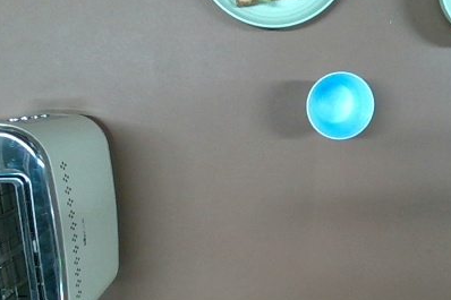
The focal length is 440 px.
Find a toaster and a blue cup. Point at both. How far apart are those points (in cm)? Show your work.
Toaster: pixel (32, 174), depth: about 42.4 cm
Blue cup: pixel (339, 105), depth: about 57.9 cm
Difference in the image plane: about 33.5 cm
Depth difference = 57.9 - 42.4 = 15.5 cm
Total distance = sqrt(difference in the image plane^2 + depth difference^2) = sqrt(33.5^2 + 15.5^2) = 36.9 cm
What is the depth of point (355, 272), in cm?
62.9
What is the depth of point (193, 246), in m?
0.626
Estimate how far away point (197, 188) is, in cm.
61.0
